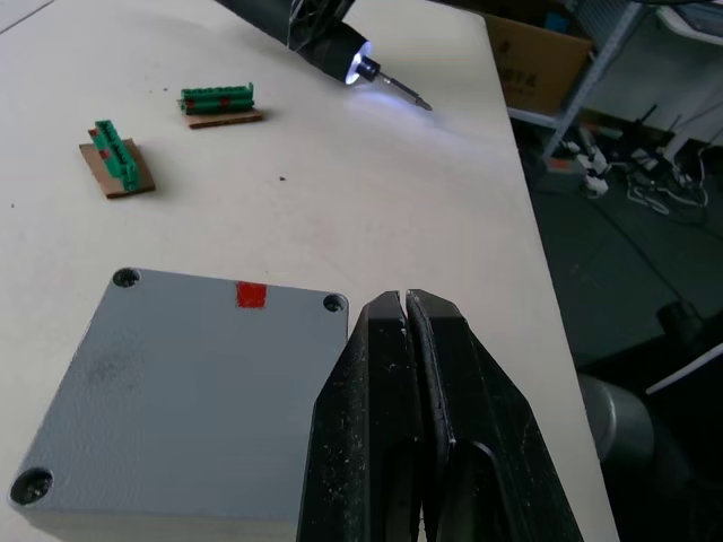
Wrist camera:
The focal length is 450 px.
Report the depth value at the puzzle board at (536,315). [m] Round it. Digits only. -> no puzzle board visible
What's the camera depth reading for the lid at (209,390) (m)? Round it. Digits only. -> 0.12
